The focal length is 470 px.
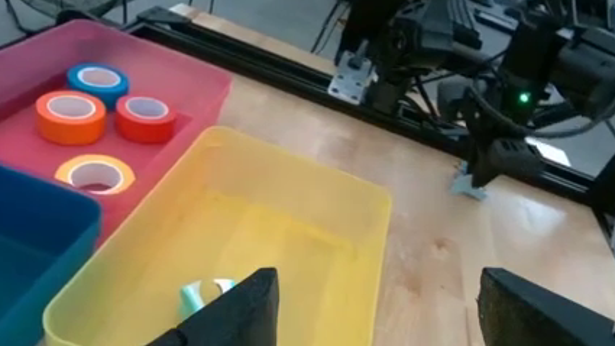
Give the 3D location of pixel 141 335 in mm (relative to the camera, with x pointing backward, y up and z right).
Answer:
(-328, -114, -117)

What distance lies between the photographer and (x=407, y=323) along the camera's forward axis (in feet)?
1.324

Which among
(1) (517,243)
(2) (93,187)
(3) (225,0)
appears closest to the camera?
(2) (93,187)

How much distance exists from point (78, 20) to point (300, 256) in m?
0.358

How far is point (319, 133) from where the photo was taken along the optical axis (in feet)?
2.046

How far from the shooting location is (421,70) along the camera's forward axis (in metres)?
0.660

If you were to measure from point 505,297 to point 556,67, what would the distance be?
45.0 cm

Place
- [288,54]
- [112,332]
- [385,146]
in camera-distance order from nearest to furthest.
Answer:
[112,332] < [385,146] < [288,54]

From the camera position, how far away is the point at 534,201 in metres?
0.646

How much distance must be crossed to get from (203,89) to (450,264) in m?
0.338

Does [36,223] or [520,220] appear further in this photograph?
[520,220]

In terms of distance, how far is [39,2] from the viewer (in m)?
2.350

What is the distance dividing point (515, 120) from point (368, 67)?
0.328 metres

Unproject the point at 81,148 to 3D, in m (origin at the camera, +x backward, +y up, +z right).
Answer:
(-0.468, 0.023, -0.219)

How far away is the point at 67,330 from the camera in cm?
28.4

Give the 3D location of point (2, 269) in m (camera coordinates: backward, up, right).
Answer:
(-0.339, -0.070, -0.217)

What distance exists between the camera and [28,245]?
14.09 inches

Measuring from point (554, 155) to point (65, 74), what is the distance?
2.392 feet

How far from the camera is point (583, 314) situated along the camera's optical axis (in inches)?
2.90

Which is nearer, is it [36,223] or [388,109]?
[36,223]

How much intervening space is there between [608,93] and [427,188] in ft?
0.752

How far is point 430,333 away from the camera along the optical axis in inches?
15.81
